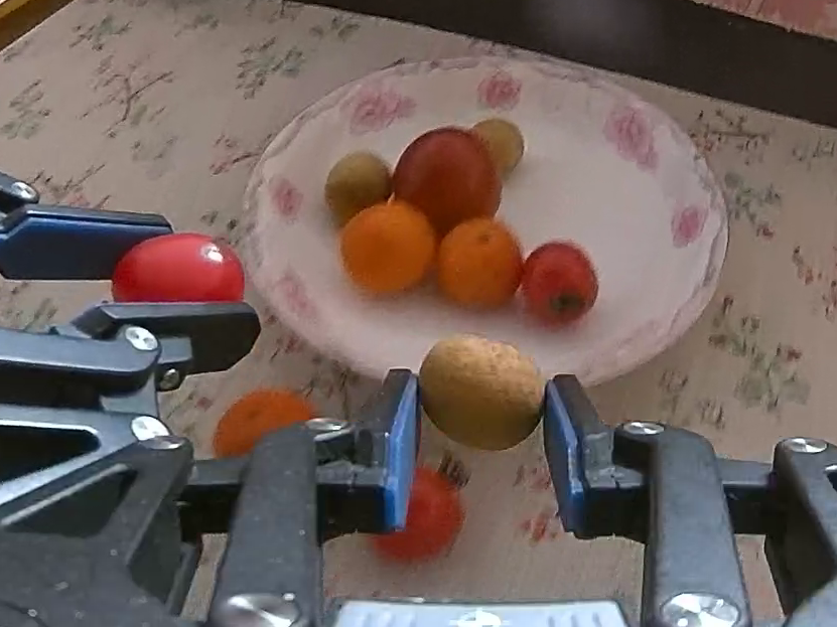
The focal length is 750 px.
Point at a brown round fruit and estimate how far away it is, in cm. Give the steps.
Position in the image: (445, 174)
Edge pixels: (426, 133), (460, 221)
Span in pixels = √((460 − 426)² + (221 − 133)²) = 94 px
Actual span ≈ 3.6 cm
Depth = focal length × actual span ÷ span in pixels = 750 × 3.6 ÷ 94 = 28.7 cm
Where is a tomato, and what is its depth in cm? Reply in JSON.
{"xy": [165, 270], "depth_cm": 17.0}
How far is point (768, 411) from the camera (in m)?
0.247
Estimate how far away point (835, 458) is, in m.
0.083
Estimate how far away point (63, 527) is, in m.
0.071
